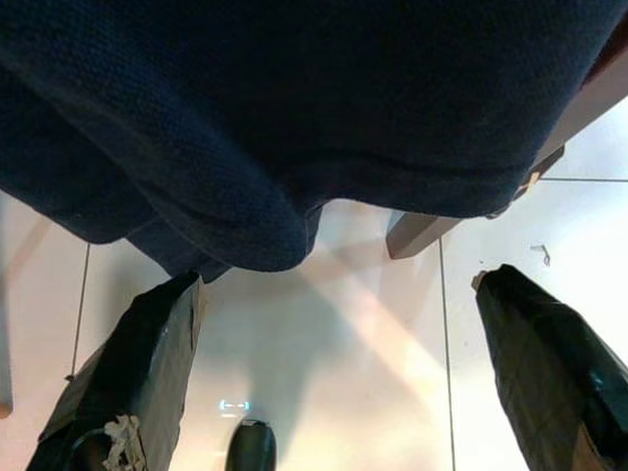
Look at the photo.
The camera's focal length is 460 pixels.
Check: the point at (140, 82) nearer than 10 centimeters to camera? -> Yep
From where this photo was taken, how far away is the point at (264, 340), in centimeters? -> 65.4 centimeters
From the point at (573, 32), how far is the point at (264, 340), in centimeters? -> 61.9 centimeters
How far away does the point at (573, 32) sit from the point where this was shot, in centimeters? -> 7.2 centimeters
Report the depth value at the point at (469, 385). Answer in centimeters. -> 65.7 centimeters
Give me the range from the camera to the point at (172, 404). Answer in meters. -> 0.085 meters
